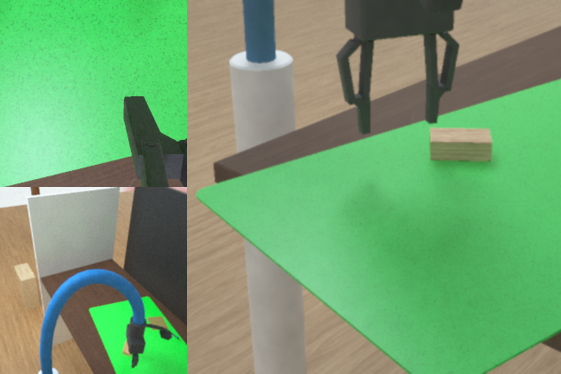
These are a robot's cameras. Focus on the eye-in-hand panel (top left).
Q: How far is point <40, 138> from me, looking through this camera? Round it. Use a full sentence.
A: In this image, the depth of point <40, 138> is roughly 25 cm.
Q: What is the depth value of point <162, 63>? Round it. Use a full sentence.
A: The z-distance from the camera to point <162, 63> is 23 cm.
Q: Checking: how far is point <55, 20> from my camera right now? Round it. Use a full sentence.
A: From the viewpoint of this photo, point <55, 20> is 21 cm away.
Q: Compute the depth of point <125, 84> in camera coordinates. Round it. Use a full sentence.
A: The estimated depth of point <125, 84> from the camera is 23 cm.
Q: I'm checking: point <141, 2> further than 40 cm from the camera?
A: Nope.
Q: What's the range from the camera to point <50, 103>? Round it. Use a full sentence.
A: The camera is separated from point <50, 103> by 24 cm.
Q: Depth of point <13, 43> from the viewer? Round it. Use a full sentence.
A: Looking through the camera, point <13, 43> is about 22 cm away.
